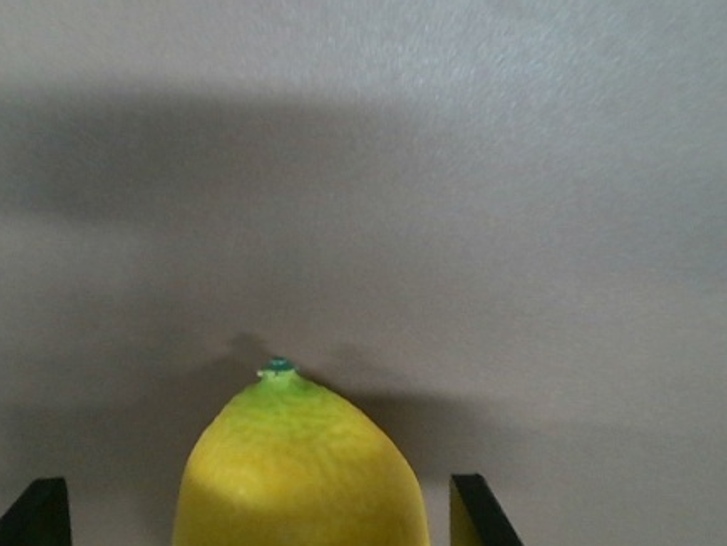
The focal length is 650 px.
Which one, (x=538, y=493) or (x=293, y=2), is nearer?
(x=293, y=2)

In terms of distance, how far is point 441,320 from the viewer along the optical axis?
0.592ft

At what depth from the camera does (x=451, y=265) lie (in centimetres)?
17.7

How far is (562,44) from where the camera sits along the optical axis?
0.16 m

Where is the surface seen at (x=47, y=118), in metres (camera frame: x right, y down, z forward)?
(-0.082, -0.040, 0.161)

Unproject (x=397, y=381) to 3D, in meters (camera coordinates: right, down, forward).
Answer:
(0.009, 0.030, 0.185)

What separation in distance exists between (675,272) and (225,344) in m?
0.12

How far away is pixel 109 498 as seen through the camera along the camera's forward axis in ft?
0.62

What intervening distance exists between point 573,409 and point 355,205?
0.09 m

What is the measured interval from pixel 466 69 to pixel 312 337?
0.267 ft

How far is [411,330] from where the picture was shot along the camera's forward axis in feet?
0.59

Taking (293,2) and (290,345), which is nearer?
(293,2)

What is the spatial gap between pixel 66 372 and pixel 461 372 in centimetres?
11.2

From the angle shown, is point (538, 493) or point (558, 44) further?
point (538, 493)

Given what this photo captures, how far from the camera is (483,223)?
174 millimetres

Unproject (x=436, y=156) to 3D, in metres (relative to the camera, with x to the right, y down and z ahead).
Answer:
(0.019, -0.030, 0.169)

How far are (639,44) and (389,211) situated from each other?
74mm

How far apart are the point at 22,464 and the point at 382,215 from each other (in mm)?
130

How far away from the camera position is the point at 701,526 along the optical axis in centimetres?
20.1

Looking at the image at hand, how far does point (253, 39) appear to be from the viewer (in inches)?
6.25

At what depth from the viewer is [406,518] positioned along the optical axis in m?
0.15
